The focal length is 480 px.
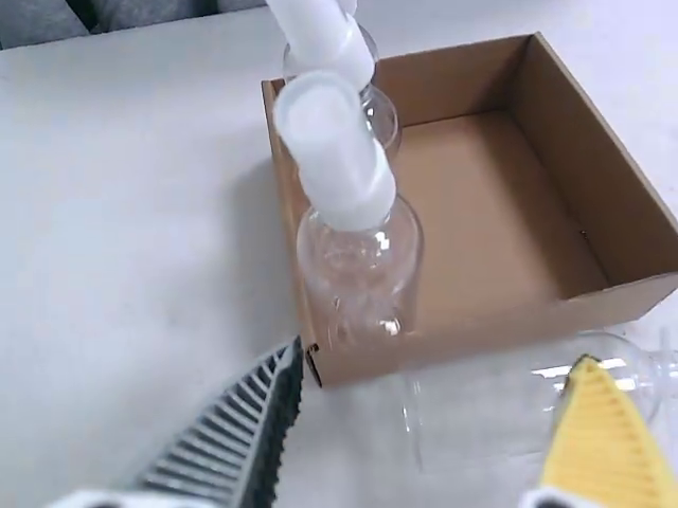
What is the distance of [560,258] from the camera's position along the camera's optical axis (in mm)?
230

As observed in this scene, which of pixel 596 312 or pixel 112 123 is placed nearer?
pixel 596 312

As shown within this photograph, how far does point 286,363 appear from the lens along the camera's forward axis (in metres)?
0.112

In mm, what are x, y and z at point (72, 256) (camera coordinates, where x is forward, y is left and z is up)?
(254, 141, -1)

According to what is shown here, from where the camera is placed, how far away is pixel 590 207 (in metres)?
0.227

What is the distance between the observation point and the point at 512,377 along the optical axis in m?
0.205

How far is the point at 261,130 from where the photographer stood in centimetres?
28.9

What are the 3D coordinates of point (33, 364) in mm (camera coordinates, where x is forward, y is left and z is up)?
(225, 144, -51)

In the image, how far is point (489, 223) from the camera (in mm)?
243

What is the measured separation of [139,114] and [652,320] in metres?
0.305

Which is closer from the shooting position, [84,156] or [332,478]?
[332,478]

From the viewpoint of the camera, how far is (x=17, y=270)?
9.92 inches

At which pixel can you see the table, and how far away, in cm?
[127,212], 26.5 cm

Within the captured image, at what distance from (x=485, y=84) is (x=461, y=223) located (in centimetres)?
8.4

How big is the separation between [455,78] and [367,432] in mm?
186

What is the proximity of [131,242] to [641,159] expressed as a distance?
27.3 centimetres

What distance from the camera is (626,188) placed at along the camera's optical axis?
20.2cm
